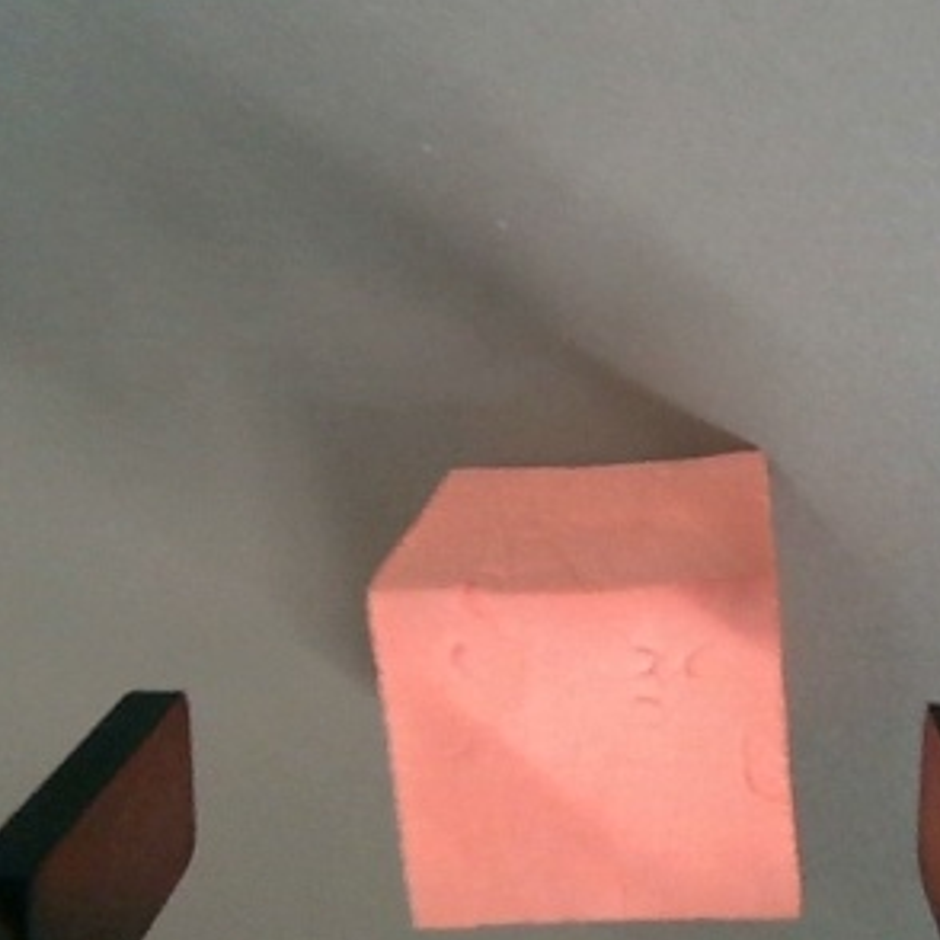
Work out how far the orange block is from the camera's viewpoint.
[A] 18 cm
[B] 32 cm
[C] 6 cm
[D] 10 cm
[A] 18 cm
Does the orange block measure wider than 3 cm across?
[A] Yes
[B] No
[A] Yes
